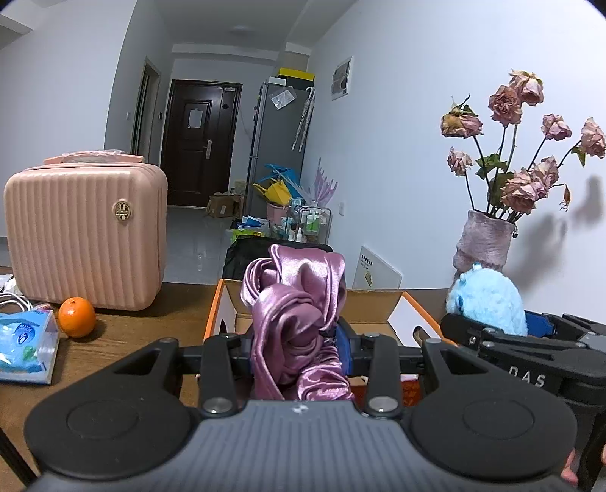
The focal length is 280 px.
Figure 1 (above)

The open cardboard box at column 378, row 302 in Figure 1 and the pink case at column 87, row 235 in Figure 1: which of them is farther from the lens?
open cardboard box
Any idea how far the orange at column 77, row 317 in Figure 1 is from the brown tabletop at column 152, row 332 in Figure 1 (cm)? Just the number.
12.3
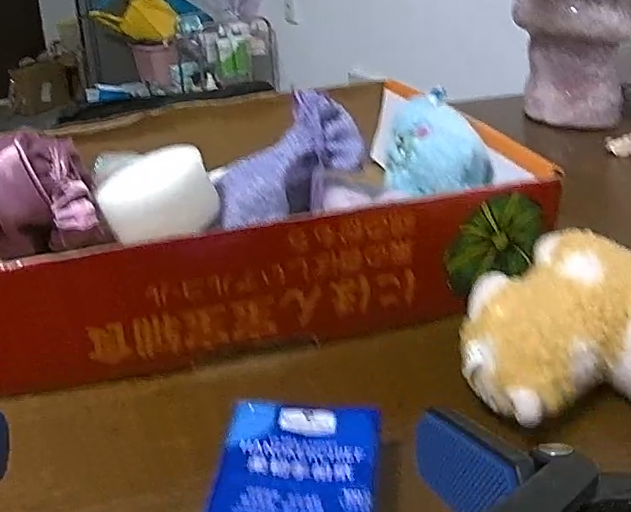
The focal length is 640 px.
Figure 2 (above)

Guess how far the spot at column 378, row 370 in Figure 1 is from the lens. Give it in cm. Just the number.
7.8
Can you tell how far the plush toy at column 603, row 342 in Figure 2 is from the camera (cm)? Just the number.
24.2
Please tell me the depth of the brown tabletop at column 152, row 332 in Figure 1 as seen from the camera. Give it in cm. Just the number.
38.0
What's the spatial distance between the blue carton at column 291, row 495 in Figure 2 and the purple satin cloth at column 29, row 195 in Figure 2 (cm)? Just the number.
19.6
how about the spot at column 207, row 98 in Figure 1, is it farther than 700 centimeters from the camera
No
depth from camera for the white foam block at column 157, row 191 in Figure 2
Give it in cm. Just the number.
31.7
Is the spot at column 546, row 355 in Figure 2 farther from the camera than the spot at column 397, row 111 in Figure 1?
No
